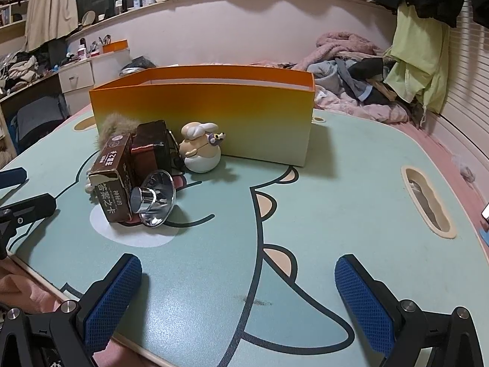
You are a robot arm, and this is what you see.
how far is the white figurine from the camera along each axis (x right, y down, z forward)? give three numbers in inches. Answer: -1.0, -1.2, 6.9
